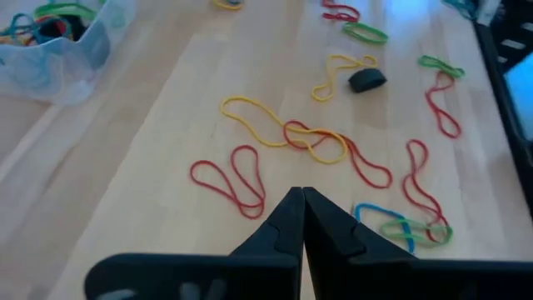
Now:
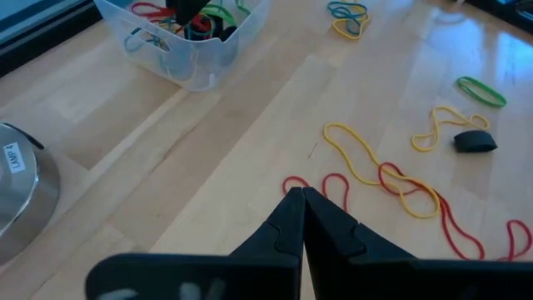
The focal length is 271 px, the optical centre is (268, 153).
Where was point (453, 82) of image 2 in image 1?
[340, 30]
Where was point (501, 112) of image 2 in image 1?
[386, 47]
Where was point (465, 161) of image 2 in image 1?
[362, 99]
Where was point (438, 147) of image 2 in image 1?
[336, 93]
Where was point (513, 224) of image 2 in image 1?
[412, 144]
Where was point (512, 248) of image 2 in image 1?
[414, 164]
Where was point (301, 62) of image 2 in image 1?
[185, 45]
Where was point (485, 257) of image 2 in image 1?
[393, 180]
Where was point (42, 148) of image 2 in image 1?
out of view
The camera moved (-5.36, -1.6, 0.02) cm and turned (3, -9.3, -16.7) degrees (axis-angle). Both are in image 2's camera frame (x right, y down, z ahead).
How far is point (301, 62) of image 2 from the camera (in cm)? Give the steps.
Match in image 1: (185, 45)
Lens distortion: small
With the camera's turn undone = (185, 45) rotated by (-3, 9.3, 16.7) degrees = (262, 51)
Parallax in x = 262 − 301 = -39 px
Pixels from centre = 262 − 268 = -6 px
Depth = (focal length × move right − pixels from centre × move ahead) / parallax = (271 × (-5.36) − (-6) × 0.02) / (-39) = (-1452.56 − (-0.12)) / (-39) = -1452.44 / (-39) = 37.2 cm
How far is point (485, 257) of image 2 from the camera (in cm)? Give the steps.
Match in image 1: (393, 180)
Lens distortion: small
With the camera's turn undone = (393, 180) rotated by (-3, 9.3, 16.7) degrees = (435, 243)
Parallax in x = 435 − 485 = -50 px
Pixels from centre = 435 − 268 = 167 px
Depth = (focal length × move right − pixels from centre × move ahead) / parallax = (271 × (-5.36) − 167 × 0.02) / (-50) = (-1452.56 − 3.34) / (-50) = -1455.9 / (-50) = 29.1 cm
